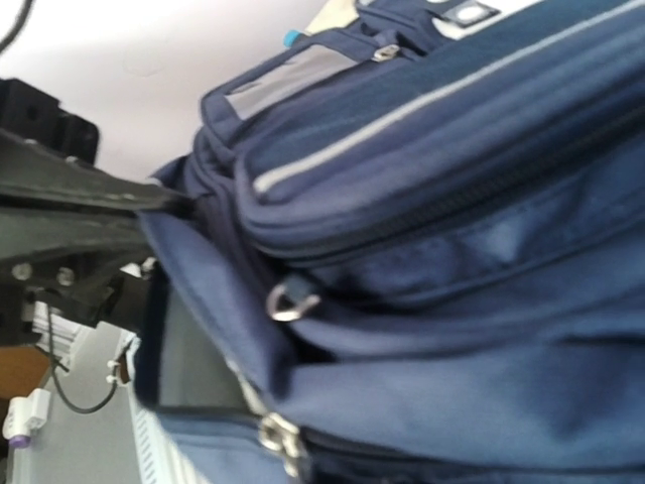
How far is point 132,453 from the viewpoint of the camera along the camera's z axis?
1.672 feet

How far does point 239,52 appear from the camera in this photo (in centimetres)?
67.8

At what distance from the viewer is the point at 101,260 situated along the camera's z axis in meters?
0.178

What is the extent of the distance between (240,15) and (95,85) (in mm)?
215

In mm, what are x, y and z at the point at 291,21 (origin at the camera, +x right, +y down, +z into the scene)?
(-36, -305, 678)

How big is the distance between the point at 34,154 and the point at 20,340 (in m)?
0.085

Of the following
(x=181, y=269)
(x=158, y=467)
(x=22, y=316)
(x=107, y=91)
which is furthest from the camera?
(x=107, y=91)

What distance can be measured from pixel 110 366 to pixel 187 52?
1.410ft

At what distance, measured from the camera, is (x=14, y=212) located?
0.467 feet

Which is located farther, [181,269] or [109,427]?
[109,427]

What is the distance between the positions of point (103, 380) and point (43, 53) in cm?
43.6

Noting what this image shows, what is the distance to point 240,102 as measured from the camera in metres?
0.324

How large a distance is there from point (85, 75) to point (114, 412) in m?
0.433

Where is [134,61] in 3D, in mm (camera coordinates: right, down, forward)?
(-242, -240, 638)

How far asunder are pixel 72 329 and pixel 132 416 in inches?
13.33

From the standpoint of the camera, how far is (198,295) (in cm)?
13.1

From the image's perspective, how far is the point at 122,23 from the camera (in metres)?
0.607

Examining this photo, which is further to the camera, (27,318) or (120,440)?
(120,440)

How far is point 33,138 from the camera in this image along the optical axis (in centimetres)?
18.8

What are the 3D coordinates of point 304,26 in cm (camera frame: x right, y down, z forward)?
(-1.8, -30.0, 68.4)

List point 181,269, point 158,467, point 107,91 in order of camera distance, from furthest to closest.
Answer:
1. point 107,91
2. point 158,467
3. point 181,269

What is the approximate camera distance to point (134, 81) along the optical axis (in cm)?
65.1

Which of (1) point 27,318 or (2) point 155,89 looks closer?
(1) point 27,318
